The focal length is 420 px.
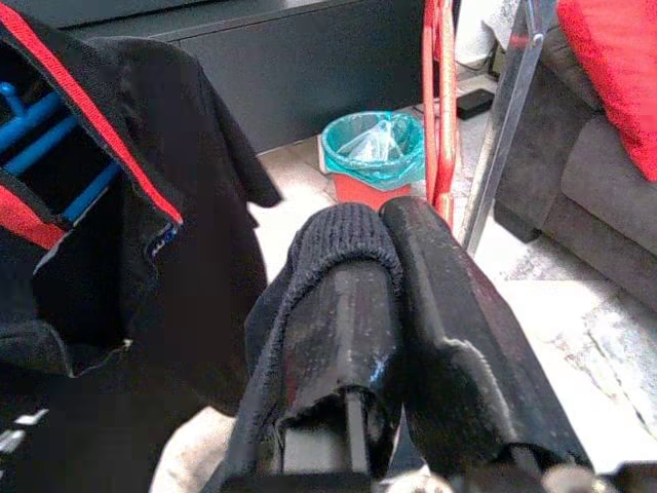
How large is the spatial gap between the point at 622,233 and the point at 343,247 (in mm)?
906

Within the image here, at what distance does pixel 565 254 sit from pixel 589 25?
58.2 cm

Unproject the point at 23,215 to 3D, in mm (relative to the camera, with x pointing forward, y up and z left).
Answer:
(219, 14, 162)

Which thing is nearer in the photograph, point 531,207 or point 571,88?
point 571,88

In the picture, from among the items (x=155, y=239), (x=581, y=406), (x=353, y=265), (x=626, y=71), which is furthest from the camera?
(x=581, y=406)

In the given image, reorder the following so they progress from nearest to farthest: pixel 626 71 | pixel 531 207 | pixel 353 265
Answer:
pixel 353 265
pixel 626 71
pixel 531 207

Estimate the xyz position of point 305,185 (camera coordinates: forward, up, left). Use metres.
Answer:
(1.314, 0.178, 0.074)

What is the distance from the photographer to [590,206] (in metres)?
0.819

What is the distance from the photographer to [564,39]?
0.752 meters

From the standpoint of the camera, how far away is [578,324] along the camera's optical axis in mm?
909

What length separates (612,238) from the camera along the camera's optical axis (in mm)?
827

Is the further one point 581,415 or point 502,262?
point 502,262

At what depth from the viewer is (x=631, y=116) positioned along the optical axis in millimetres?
672

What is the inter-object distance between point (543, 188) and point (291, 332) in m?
0.983

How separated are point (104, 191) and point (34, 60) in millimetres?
88

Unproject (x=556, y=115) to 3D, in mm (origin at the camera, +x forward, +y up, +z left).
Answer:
(829, 253, -458)

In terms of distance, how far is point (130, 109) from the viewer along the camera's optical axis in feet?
0.882

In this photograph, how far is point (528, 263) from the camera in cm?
104.4

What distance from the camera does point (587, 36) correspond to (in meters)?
0.678

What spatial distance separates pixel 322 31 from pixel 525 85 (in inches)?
25.94

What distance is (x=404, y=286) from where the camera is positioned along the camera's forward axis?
0.065 m

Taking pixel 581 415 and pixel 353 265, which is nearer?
pixel 353 265

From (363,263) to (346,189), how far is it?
96.2 cm
